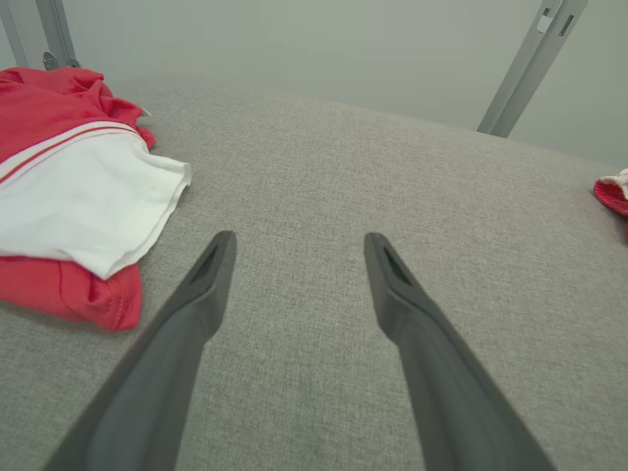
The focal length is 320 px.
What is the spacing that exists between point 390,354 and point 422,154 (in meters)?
0.222

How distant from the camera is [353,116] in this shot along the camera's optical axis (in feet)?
1.246

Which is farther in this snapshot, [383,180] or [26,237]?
[383,180]

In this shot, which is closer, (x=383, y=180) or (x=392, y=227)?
(x=392, y=227)

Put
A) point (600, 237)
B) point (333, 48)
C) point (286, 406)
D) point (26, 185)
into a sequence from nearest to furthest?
1. point (286, 406)
2. point (26, 185)
3. point (600, 237)
4. point (333, 48)

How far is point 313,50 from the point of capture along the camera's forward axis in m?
0.648

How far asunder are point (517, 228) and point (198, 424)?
0.257 meters

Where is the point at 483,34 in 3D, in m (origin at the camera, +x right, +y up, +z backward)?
(0.317, 0.375, -0.598)

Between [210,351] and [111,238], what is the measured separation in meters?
0.085

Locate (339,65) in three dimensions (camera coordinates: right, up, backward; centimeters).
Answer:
(5.4, 35.9, -66.1)

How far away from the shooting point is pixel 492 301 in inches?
8.04

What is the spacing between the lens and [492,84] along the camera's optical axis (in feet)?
2.142

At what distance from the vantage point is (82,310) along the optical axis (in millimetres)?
132

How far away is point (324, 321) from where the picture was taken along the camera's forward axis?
0.578 ft

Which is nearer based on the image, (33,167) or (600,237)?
(33,167)

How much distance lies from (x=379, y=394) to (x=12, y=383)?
171 millimetres

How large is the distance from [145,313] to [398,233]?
0.169 metres

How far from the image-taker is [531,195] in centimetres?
29.9

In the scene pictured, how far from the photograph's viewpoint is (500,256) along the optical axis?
0.233 metres

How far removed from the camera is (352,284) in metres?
0.195

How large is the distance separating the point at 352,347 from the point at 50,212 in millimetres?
187

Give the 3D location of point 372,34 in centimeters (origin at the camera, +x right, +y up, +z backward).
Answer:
(11.5, 39.5, -61.9)

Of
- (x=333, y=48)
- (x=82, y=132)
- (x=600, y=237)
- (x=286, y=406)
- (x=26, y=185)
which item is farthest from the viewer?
(x=333, y=48)
